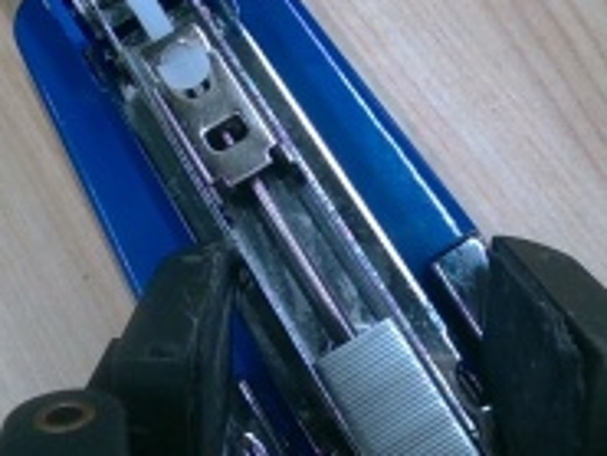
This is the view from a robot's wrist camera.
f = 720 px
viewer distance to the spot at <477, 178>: 5.2 in
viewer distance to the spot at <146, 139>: 4.0 in
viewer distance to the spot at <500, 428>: 3.5 in
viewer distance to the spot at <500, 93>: 5.3 in
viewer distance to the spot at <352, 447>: 3.5 in
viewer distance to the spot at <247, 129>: 3.8 in
